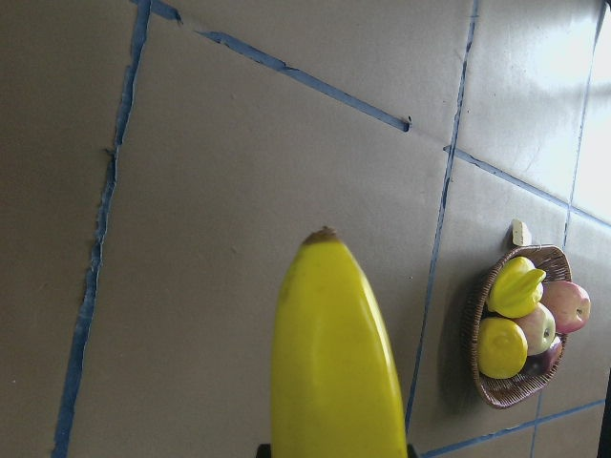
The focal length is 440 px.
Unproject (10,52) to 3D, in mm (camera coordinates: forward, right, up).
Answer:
(264, -178, 108)

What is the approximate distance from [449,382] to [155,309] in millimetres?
436

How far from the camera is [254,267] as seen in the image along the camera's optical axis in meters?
0.389

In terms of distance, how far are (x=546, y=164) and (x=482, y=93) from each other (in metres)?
0.229

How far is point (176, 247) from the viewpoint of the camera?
342mm

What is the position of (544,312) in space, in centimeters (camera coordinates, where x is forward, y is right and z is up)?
(60.4, 32.5, -11.0)

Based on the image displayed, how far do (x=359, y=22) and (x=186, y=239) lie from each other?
27.8 cm

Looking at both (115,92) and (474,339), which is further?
(474,339)

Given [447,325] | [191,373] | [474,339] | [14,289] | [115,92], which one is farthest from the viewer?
[447,325]

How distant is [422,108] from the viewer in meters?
0.520

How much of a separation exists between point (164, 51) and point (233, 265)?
0.174 metres

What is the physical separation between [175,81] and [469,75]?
40.5 centimetres

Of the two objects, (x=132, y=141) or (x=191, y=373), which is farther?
(x=191, y=373)

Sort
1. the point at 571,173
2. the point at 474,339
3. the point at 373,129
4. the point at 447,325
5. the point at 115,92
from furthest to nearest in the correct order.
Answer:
the point at 571,173, the point at 447,325, the point at 474,339, the point at 373,129, the point at 115,92

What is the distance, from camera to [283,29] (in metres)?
0.387

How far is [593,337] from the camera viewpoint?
38.12 inches

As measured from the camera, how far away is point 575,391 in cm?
92.3

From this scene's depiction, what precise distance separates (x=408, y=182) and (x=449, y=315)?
0.199 m

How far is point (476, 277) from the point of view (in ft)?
2.060

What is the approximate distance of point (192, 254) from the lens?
351mm

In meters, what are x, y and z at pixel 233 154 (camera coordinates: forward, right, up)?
(0.367, -0.060, 0.064)

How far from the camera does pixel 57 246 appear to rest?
0.290 m

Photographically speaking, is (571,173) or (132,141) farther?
(571,173)
